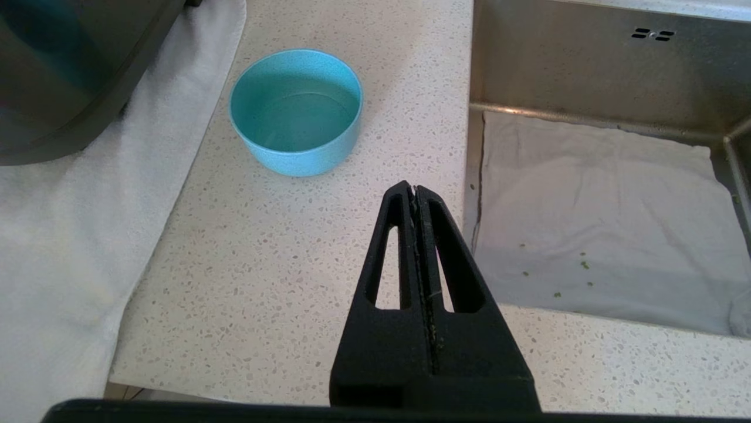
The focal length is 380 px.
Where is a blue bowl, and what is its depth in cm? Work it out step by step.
Position in the image: (295, 97)
Edges: (286, 174), (302, 49)
Size in the image = √((302 - 286)² + (174 - 49)²) = 126 px
Real size ≈ 10.5 cm
Depth = focal length · real size / size in the image = 380 · 10.5 / 126 = 31.7 cm
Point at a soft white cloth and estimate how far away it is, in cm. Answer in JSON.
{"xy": [87, 203], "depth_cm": 32.2}
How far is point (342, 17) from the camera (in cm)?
43.0
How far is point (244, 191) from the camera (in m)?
0.333
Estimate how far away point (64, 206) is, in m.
0.320
